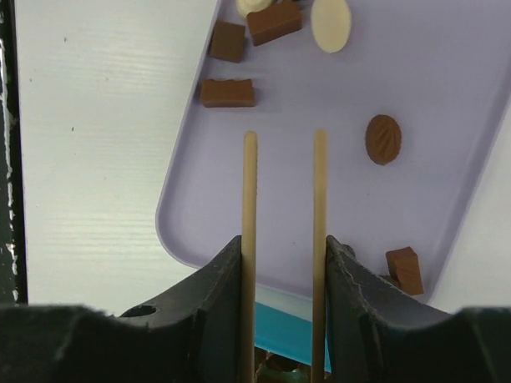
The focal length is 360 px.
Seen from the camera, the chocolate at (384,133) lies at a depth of 25.8 cm.
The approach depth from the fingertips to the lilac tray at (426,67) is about 16.5 cm.
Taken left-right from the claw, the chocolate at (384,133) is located 7.1 cm right.
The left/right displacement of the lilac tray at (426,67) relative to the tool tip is 10.4 cm right.
